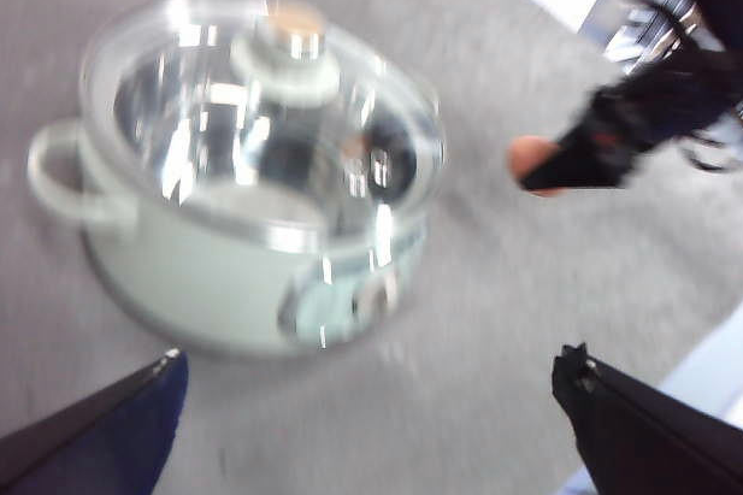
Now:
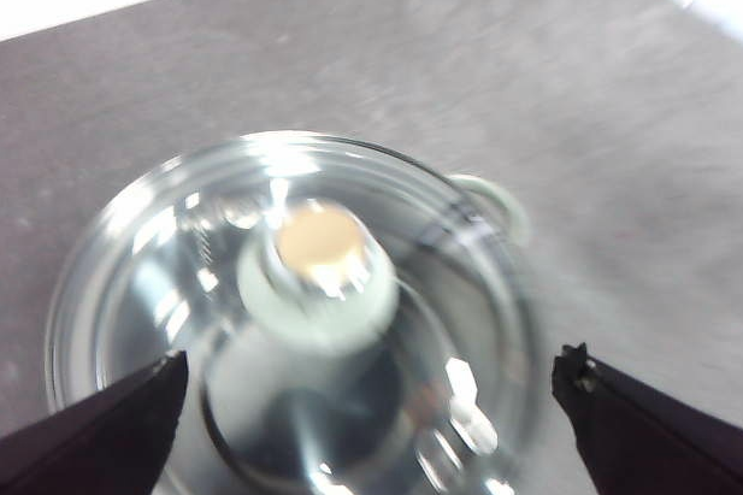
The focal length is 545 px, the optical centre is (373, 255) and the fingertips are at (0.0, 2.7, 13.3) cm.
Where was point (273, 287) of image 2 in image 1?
[258, 53]
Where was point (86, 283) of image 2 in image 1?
[117, 58]
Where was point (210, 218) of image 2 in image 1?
[217, 47]
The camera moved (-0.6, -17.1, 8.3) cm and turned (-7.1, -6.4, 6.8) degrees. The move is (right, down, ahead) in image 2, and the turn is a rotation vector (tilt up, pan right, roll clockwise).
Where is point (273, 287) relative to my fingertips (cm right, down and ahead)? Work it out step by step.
In image 1: (258, 53)
Lens distortion: small
Without the rotation = (258, 53) rotated by (7.1, 6.4, -6.8) degrees = (288, -10)
Parallax in y = -10 − 287 = -297 px
Pixels from centre = -10 − 255 = -265 px
Depth = (focal length × move down − pixels from centre × move ahead) ÷ parallax = (545 × (-17.1) − (-265) × 8.3) ÷ (-297) = (-9319.5 − (-2199.5)) ÷ (-297) = -7120 ÷ (-297) = 24.0 cm
Right of the camera = (x − centre x) × depth ÷ focal length = (273 − 373) × 24.0 ÷ 545 = -4.4 cm
Down from the camera = (y − centre y) × depth ÷ focal length = (287 − 255) × 24.0 ÷ 545 = 1.4 cm
From the fingertips = (right, down, depth) − fingertips = (-4.4, 1.4, 24.0) − (0.0, 2.7, 13.3) = (-4.4, -1.3, 10.7) cm
Is that point where the fingertips would close? no
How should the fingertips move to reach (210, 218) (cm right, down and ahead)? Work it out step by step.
In image 1: (217, 47)
Lens distortion: small
Without the rotation = (217, 47) rotated by (7.1, 6.4, -6.8) degrees = (246, -10)
Parallax in y = -10 − 218 = -228 px
Pixels from centre = -10 − 255 = -265 px
Depth = (focal length × move down − pixels from centre × move ahead) ÷ parallax = (545 × (-17.1) − (-265) × 8.3) ÷ (-228) = (-9319.5 − (-2199.5)) ÷ (-228) = -7120 ÷ (-228) = 31.2 cm
Right of the camera = (x − centre x) × depth ÷ focal length = (210 − 373) × 31.2 ÷ 545 = -9.3 cm
Down from the camera = (y − centre y) × depth ÷ focal length = (218 − 255) × 31.2 ÷ 545 = -2.1 cm
From the fingertips = (right, down, depth) − fingertips = (-9.3, -2.1, 31.2) − (0.0, 2.7, 13.3) = (-9.3, -4.8, 17.9) cm
Is that point where the fingertips would close? no
